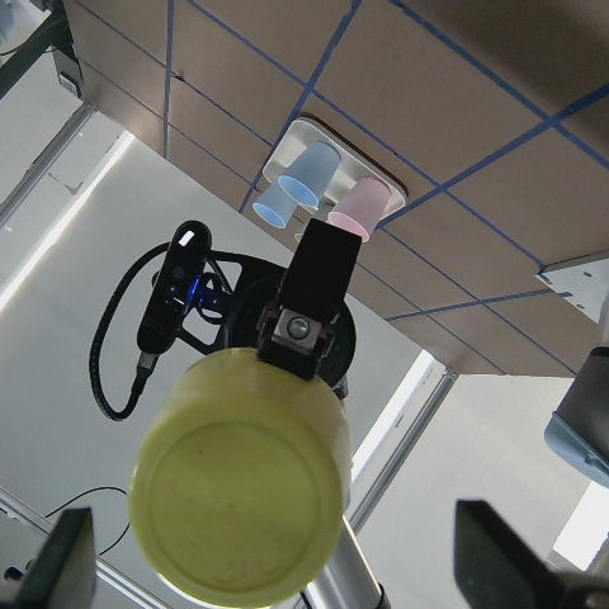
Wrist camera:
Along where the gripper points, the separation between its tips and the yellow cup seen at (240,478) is 0.019 meters.
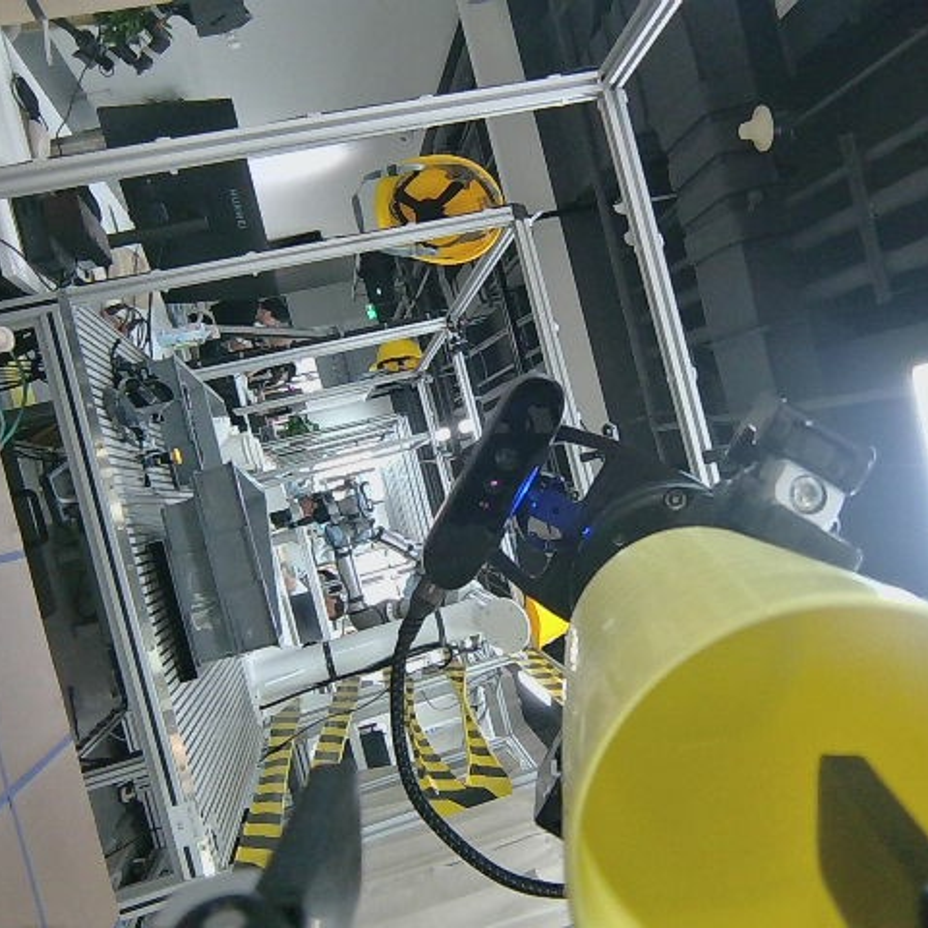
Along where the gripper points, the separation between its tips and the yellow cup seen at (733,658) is 0.042 meters.
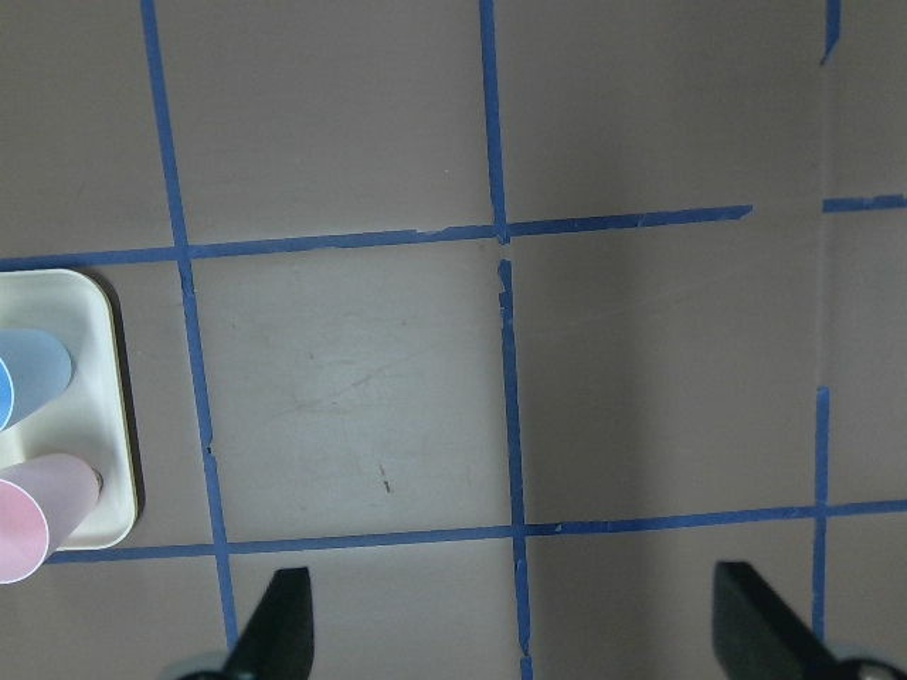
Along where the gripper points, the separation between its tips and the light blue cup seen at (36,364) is 0.297 meters.
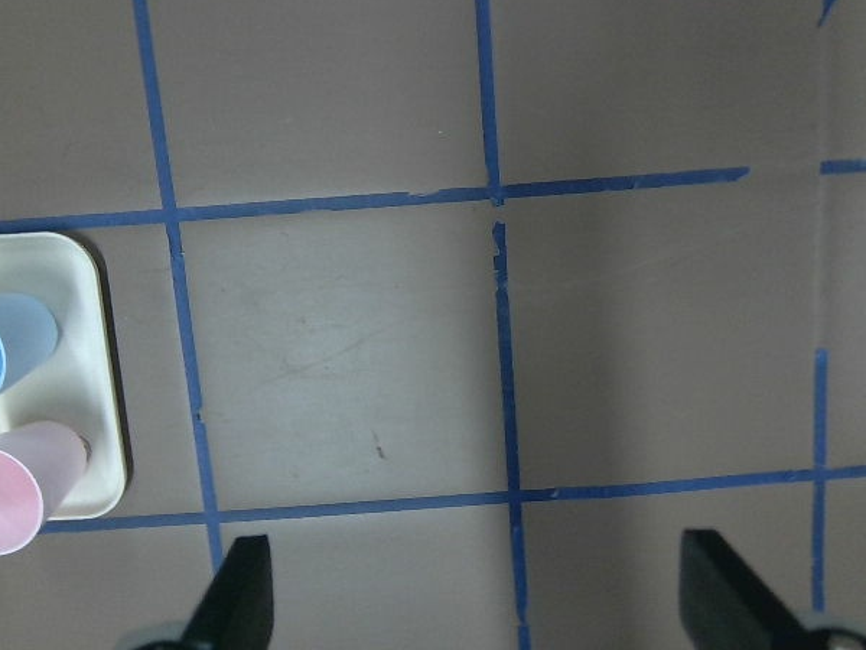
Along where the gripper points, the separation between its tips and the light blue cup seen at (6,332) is 0.271 meters.
